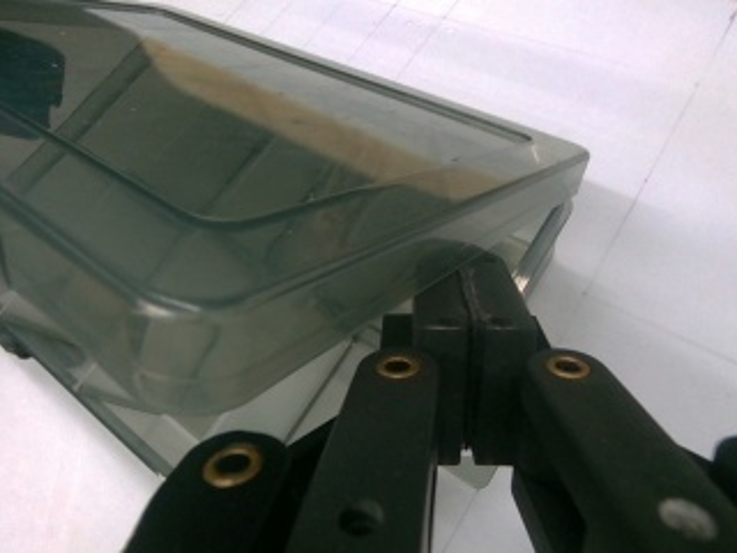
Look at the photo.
Please report the distance between the lens and the spot at <694, 418>. No need to be exact. Write numbers in words.
fourteen centimetres
Which has the larger depth value, the spot at <408, 365> or the spot at <351, 31>?
the spot at <351, 31>
Is the spot at <28, 498> nearer the camera than the spot at <724, 337> is? Return a boolean.
false
Is the spot at <678, 434> farther from the camera than the spot at <698, 134>, or is it the other way around?
the spot at <698, 134>
